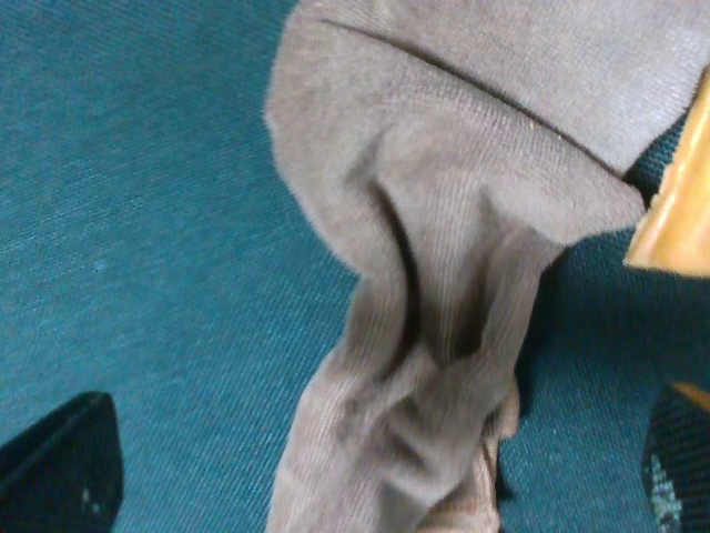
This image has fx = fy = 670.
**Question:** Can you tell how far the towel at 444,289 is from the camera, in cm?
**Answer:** 19.3 cm.

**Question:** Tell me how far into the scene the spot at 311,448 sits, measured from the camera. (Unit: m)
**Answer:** 0.214 m.

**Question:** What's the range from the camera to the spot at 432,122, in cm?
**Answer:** 16.8 cm.

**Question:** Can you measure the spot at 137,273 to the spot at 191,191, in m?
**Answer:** 0.039 m.

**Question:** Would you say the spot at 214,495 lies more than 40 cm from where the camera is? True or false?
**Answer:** False.

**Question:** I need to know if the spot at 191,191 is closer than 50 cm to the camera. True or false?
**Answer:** True.

